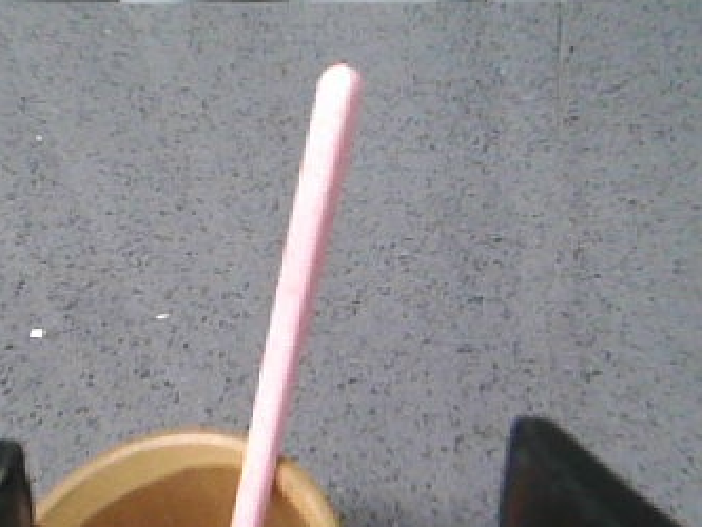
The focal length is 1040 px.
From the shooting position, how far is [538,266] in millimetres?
419

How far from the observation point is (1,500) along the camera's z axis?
96 millimetres

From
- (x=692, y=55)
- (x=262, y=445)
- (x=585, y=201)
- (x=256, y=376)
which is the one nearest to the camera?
(x=262, y=445)

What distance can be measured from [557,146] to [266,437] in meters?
0.265

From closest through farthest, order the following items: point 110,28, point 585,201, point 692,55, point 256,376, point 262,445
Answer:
point 262,445, point 256,376, point 585,201, point 692,55, point 110,28

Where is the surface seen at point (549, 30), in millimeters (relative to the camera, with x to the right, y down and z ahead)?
(93, -110, 499)

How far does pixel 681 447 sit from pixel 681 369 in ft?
0.101

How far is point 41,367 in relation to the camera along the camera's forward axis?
41.0cm

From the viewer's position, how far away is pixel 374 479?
370 millimetres

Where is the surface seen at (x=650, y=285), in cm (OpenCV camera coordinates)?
(11.3, 0.8, 40.9)

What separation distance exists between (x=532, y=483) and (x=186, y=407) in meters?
0.301

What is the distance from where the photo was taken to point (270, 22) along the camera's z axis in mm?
525

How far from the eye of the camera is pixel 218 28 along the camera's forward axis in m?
0.525

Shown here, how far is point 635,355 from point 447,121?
139 millimetres

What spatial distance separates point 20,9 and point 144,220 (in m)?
0.180

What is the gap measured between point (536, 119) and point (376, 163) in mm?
73

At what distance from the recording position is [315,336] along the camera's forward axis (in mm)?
408

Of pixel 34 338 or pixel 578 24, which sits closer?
pixel 34 338

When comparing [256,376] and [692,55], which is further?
[692,55]

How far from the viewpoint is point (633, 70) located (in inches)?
18.80

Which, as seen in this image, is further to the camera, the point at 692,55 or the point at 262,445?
the point at 692,55

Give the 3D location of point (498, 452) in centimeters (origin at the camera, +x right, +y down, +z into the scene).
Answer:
(5.1, 6.6, 37.3)

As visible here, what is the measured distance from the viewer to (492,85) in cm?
48.1
